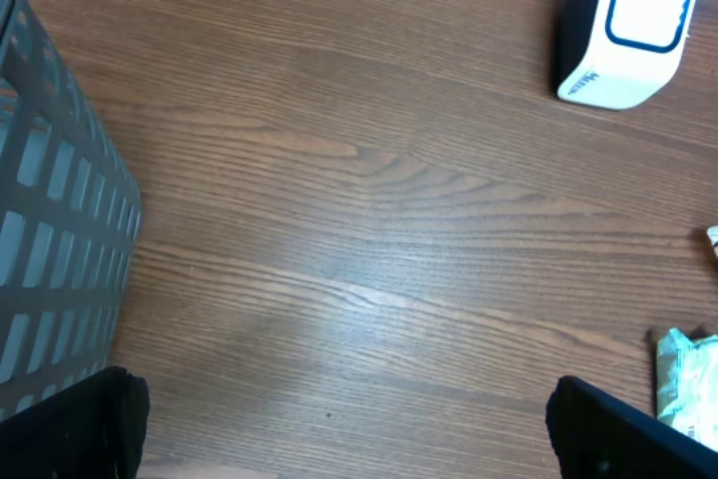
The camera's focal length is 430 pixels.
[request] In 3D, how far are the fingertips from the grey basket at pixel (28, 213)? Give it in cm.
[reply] ~13.4 cm
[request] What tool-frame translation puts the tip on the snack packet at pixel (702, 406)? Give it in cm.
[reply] right: 32.0 cm, down: 22.6 cm, forward: 20.6 cm
